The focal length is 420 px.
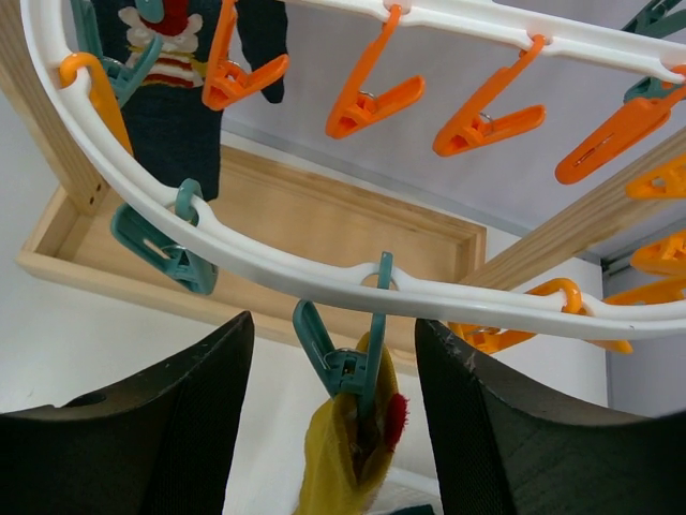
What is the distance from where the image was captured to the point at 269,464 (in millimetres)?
487

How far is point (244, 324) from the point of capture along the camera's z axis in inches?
5.17

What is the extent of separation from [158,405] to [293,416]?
1.554 feet

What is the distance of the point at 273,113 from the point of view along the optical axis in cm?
64.4

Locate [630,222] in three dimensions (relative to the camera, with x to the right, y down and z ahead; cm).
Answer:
(23.7, -3.2, 34.2)

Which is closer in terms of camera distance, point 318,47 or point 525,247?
point 525,247

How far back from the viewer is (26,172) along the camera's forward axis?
55.0 cm

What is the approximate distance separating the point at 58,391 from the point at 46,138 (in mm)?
271

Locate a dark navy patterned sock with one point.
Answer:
[173, 107]

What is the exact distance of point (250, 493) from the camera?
471mm

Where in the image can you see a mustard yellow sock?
[338,462]

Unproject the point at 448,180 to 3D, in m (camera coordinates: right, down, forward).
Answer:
(0.174, -0.132, 0.691)

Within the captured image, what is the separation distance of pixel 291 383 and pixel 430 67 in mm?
431

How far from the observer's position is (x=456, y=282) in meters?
0.632

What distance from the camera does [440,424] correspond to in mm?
110

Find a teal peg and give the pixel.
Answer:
(359,359)

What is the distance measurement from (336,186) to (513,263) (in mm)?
268

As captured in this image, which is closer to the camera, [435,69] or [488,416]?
[488,416]

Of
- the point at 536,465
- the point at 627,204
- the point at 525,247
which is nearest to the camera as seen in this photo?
the point at 536,465

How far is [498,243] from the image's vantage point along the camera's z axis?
0.708 metres
